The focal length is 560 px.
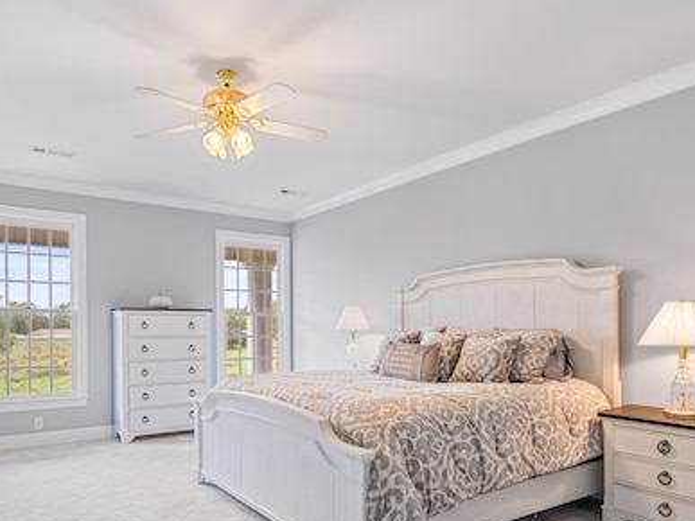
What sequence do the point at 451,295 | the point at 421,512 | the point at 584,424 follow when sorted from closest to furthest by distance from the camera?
the point at 421,512, the point at 584,424, the point at 451,295

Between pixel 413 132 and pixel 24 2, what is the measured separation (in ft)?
8.76

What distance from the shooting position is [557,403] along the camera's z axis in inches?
128

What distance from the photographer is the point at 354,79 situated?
10.8 feet

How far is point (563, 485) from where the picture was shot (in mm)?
3232

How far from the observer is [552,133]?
4.14 meters

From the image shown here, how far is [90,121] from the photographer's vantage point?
3787 millimetres

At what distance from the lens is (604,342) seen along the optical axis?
368cm

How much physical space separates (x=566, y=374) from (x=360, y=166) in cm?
247

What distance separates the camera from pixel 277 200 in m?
6.34

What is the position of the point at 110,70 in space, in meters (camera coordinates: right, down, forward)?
(-1.32, -1.05, 3.03)

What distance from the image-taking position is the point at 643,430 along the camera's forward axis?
310 centimetres

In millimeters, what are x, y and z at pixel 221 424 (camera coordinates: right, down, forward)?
(-850, 1106, 3637)

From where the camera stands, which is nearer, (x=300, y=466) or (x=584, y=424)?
(x=300, y=466)

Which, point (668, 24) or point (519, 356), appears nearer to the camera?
point (668, 24)

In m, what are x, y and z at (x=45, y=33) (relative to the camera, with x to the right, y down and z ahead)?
(-1.46, -1.09, 2.61)

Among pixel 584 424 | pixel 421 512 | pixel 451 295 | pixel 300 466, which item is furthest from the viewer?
pixel 451 295

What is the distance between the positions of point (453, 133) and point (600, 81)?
1092 mm

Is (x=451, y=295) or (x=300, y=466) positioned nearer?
(x=300, y=466)

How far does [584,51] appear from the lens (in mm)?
3101

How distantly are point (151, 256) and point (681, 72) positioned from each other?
487cm

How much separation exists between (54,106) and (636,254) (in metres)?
3.82

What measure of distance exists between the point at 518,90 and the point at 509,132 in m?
0.78
